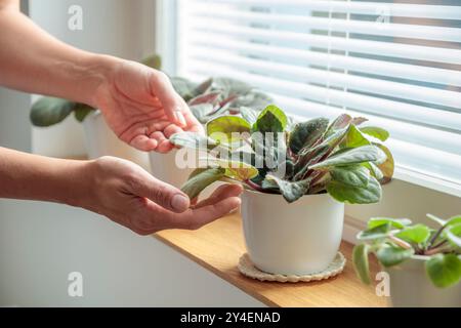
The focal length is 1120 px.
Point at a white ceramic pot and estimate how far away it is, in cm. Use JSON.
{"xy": [291, 232], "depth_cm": 132.4}
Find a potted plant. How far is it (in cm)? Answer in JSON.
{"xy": [291, 179], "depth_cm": 131.4}
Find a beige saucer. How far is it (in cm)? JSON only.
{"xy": [291, 279], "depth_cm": 134.8}
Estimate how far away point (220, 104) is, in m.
1.62
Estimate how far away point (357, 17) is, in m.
1.50
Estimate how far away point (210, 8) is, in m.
1.82
